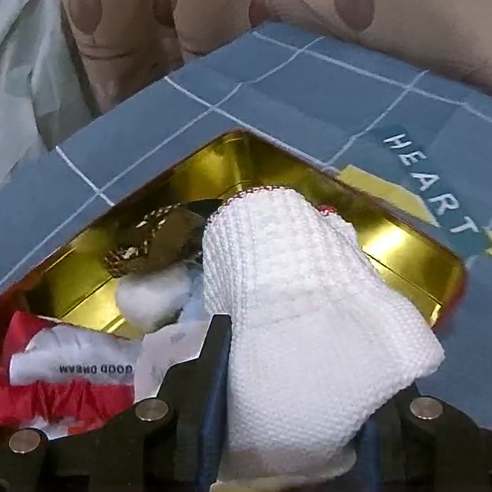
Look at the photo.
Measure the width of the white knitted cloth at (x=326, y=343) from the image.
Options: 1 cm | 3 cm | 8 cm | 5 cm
5 cm

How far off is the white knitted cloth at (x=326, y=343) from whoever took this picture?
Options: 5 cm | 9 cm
9 cm

